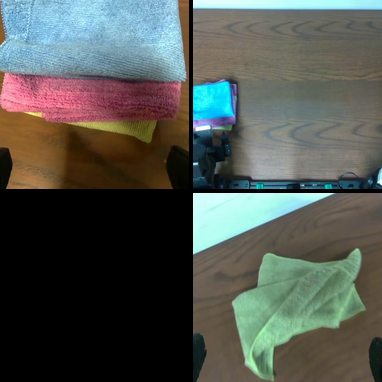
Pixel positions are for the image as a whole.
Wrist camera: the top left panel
What does the magenta cloth at pixel (x=90, y=100) measure lengthwise? [inches]

6.0

Depth estimate for the folded blue cloth at pixel (x=90, y=36), please. [inches]

5.7

The yellow-green cloth at pixel (x=127, y=128) and the magenta cloth at pixel (x=90, y=100): which is further from the camera?

yellow-green cloth

